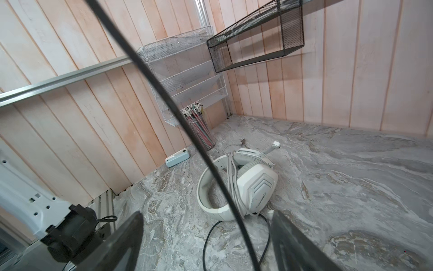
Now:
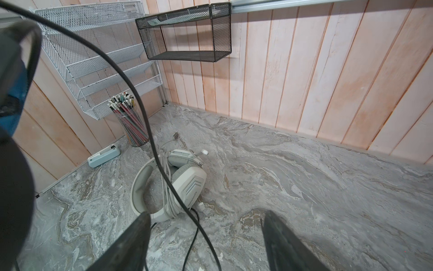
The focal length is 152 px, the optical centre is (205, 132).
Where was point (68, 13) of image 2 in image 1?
[160, 45]
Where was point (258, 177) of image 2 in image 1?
[357, 190]
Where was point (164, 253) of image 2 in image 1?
[228, 255]
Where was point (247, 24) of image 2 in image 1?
[324, 10]
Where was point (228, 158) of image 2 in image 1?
[306, 164]
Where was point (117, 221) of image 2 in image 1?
[185, 213]
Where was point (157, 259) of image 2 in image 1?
[221, 260]
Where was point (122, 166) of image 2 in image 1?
[191, 167]
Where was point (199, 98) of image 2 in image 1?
[266, 106]
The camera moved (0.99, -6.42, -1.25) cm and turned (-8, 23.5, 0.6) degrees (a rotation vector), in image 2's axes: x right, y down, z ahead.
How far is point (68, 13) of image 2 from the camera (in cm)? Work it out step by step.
Match in image 1: (160, 45)
Lens distortion: small, but non-square pixels can throw off triangulation
Estimated depth ≈ 44.2 cm
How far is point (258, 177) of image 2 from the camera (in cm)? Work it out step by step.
Match in image 1: (357, 190)
Lens distortion: small
Without the rotation = (357, 190) rotated by (8, -23.5, -0.6) degrees = (262, 155)
Shift in y = 155 − 177 = -22 px
Pixels from centre = 155 − 132 = 23 px
Depth = (focal length × move down − pixels from centre × move ahead) / shift = (152 × (-6.42) − 23 × (-1.25)) / (-22) = (-975.84 − (-28.75)) / (-22) = -947.09 / (-22) = 43.0 cm
